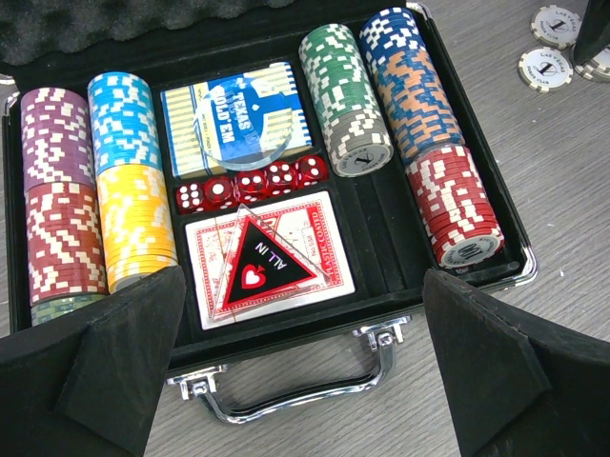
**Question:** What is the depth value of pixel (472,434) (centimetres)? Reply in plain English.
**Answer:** Around 10.6 centimetres.

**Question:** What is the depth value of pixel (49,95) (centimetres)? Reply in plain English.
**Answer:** Around 25.9 centimetres.

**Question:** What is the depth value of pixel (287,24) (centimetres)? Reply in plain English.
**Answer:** Around 27.8 centimetres.

